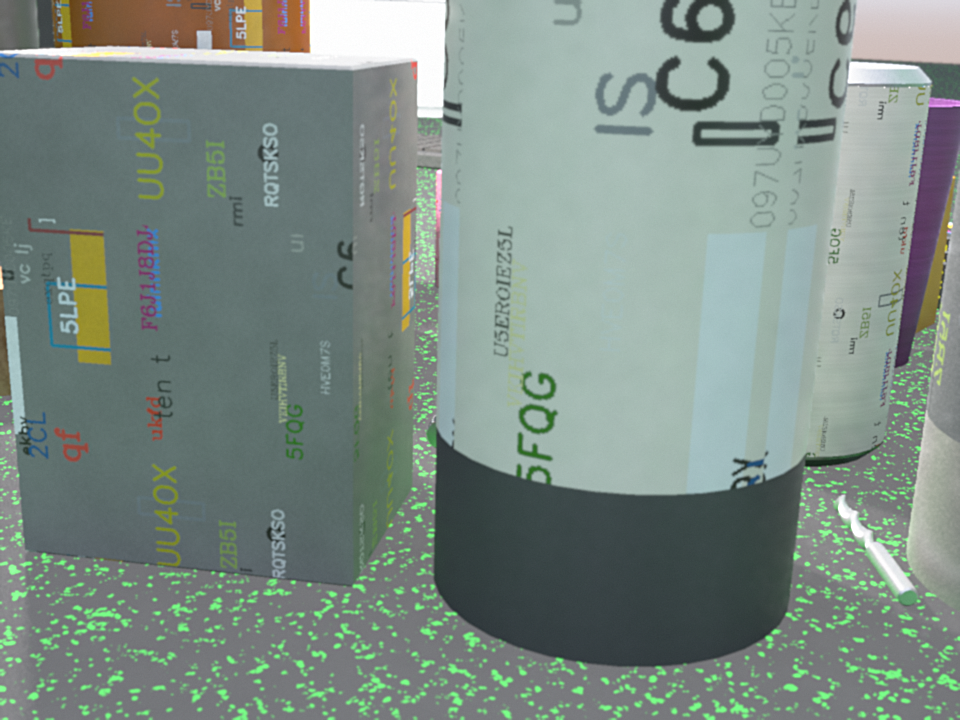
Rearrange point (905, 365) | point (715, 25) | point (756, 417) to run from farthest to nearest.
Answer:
point (905, 365) → point (756, 417) → point (715, 25)

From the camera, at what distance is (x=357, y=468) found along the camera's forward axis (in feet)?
0.92

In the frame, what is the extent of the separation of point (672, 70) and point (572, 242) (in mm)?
37

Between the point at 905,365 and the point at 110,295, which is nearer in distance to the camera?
the point at 110,295

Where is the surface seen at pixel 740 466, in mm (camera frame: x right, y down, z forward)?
(54, 22, 247)

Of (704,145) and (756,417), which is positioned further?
(756,417)

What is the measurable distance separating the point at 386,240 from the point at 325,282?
0.03 m

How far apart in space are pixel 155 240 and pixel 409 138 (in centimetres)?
7.4

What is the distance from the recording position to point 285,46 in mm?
346

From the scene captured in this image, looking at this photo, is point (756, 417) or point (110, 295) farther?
point (110, 295)

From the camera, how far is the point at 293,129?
25.8cm

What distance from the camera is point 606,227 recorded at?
22.9 cm

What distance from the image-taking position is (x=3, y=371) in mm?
415

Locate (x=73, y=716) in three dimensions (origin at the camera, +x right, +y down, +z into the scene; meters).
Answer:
(-0.079, 0.069, 0.231)

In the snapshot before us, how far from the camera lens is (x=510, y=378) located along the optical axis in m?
0.25

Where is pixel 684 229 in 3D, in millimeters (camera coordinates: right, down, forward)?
(39, -25, 228)

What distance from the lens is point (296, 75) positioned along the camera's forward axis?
10.01 inches

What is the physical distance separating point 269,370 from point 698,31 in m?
0.12

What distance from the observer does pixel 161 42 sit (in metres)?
0.33

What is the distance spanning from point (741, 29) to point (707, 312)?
5.4cm

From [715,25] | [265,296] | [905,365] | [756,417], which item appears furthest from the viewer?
[905,365]

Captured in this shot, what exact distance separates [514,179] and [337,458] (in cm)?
8.2

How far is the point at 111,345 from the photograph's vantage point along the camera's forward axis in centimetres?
27.9
